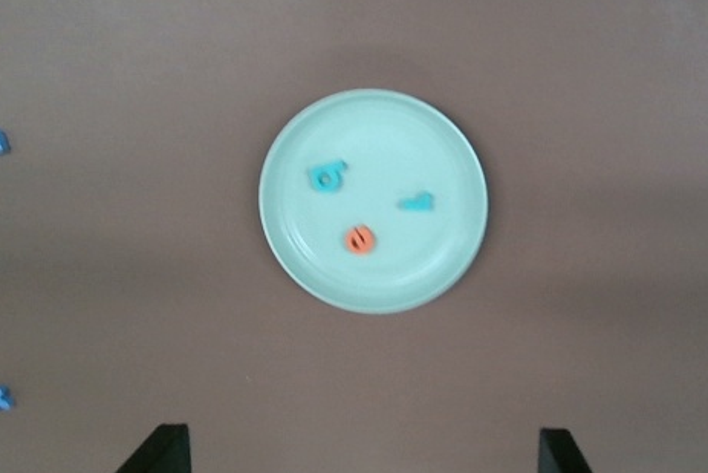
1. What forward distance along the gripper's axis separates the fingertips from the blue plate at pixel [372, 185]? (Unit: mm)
Approximately 378 millimetres.
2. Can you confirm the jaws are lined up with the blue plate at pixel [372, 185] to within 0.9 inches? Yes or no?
No.
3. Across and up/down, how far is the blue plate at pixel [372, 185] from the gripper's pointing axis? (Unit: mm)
Left by 19 millimetres, up by 52 millimetres.
